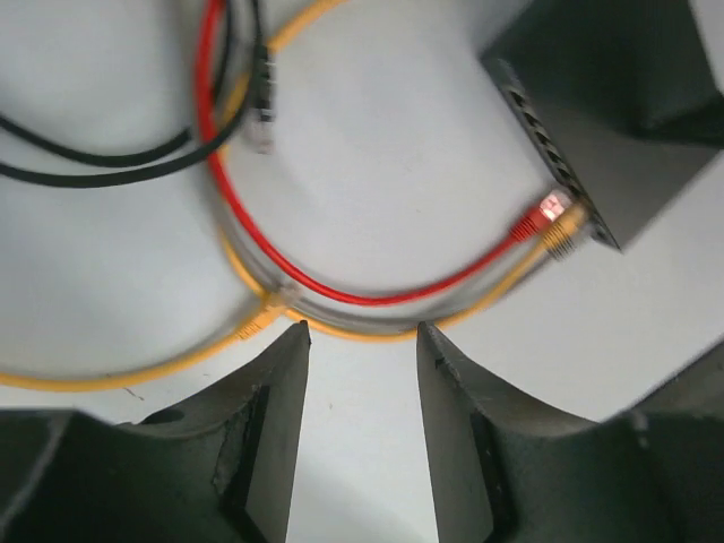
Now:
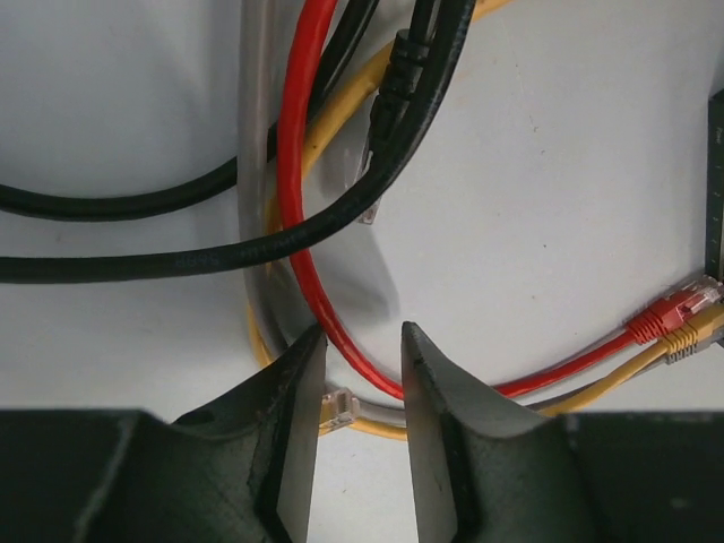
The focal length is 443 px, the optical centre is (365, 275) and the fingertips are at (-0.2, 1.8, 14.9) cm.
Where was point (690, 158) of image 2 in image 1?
[486, 101]
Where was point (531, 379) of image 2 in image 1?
[451, 277]
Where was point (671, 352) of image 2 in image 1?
[551, 247]
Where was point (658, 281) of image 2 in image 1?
[520, 192]
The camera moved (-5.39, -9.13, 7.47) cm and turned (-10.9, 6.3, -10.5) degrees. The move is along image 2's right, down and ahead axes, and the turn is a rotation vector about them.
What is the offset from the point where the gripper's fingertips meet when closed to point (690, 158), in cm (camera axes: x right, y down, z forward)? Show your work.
Same point in image 1: (486, 101)
Lens distortion: small
With the camera's turn undone = (486, 101) rotated by (10.9, -6.3, 10.5) degrees = (483, 25)
Parallax in x = 483 - 690 = -207 px
Pixels from centre = 483 - 365 = 118 px
Depth = (focal length * move right - pixels from centre * move ahead) / parallax = (443 * (-5.39) - 118 * 7.47) / (-207) = (-2387.77 - 881.46) / (-207) = -3269.23 / (-207) = 15.8 cm
Right of the camera = (x - centre x) * depth / focal length = (690 - 365) * 15.8 / 443 = 11.6 cm
Down from the camera = (y - centre y) * depth / focal length = (158 - 275) * 15.8 / 443 = -4.2 cm
From the fingertips = (right, down, depth) - fingertips = (11.6, -4.2, 15.8) - (-0.2, 1.8, 14.9) = (11.8, -6.0, 0.9) cm
Between the fingers? no
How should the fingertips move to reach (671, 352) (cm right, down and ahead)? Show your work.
Same point in image 1: (551, 247)
Lens distortion: small
With the camera's turn undone = (551, 247) rotated by (10.9, -6.3, 10.5) degrees = (509, 194)
Parallax in x = 509 - 671 = -162 px
Pixels from centre = 509 - 365 = 144 px
Depth = (focal length * move right - pixels from centre * move ahead) / parallax = (443 * (-5.39) - 144 * 7.47) / (-162) = (-2387.77 - 1075.68) / (-162) = -3463.45 / (-162) = 21.4 cm
Right of the camera = (x - centre x) * depth / focal length = (671 - 365) * 21.4 / 443 = 14.8 cm
Down from the camera = (y - centre y) * depth / focal length = (352 - 275) * 21.4 / 443 = 3.7 cm
From the fingertips = (right, down, depth) - fingertips = (14.8, 3.7, 21.4) - (-0.2, 1.8, 14.9) = (15.0, 1.9, 6.5) cm
Between the fingers? no
